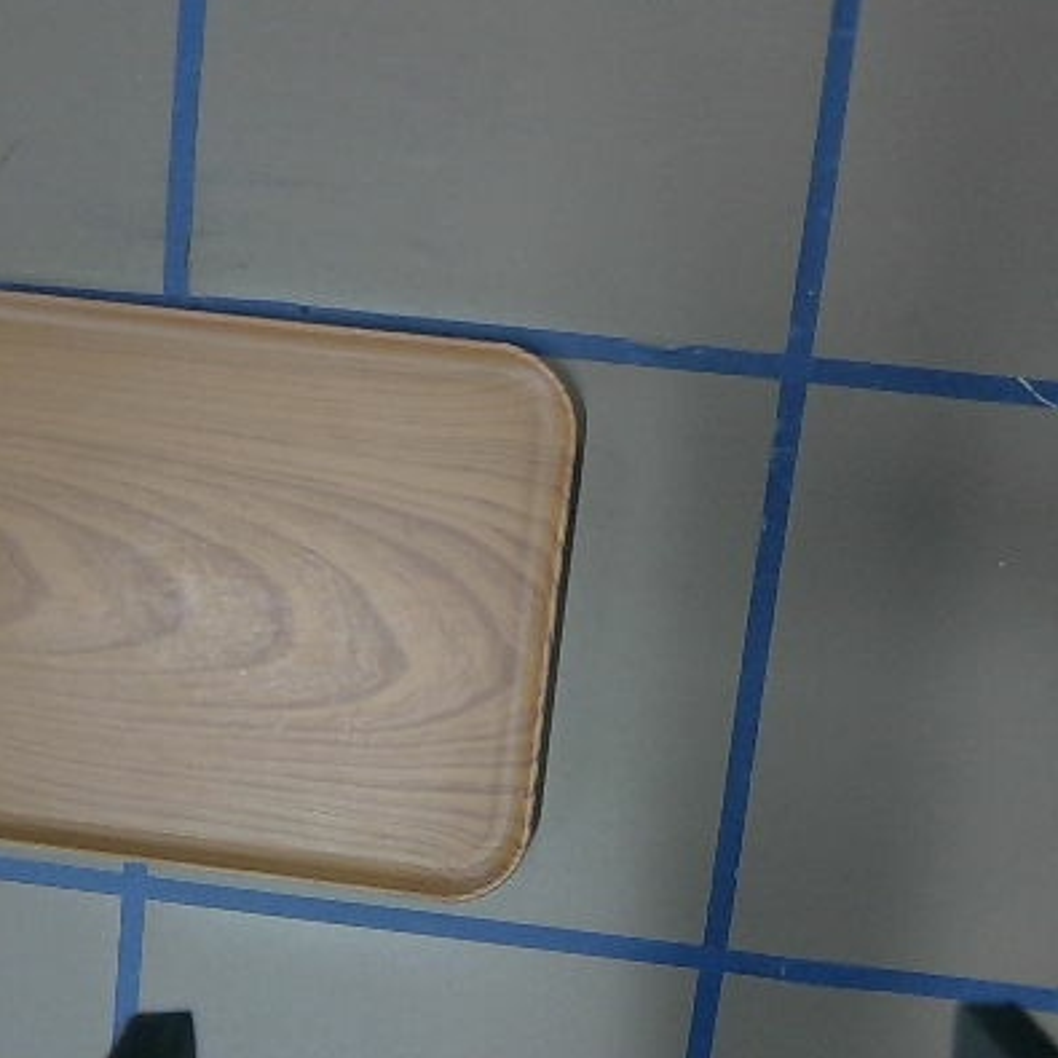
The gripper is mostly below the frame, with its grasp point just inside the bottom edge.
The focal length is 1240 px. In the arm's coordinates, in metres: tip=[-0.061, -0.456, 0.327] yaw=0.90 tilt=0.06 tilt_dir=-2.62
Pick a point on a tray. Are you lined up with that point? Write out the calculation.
Tray: at (186, 587)
Going straight down, the gripper lands at: (558, 659)
Gap right in the picture ≈ -0.150 m
Gap up in the picture ≈ 0.032 m
Picture right, in the arm's axes = (cos(yaw), sin(yaw)) = (cos(0.90), sin(0.90)) = (0.622, 0.783)
Picture up, in the arm's axes = (-sin(yaw), cos(yaw)) = (-0.783, 0.622)
Move = gap right × picture right + gap up × picture up = -0.150 × (0.622, 0.783) + 0.032 × (-0.783, 0.622) = (-0.118, -0.098) m
New position = tip + move = (-0.061, -0.456) + (-0.118, -0.098) = (-0.179, -0.554) m
Distance to move = √((-0.118)² + (-0.098)²) = 0.153 m
Lined up (within 0.02 m)? 0.153 ≥ 0.02, so no
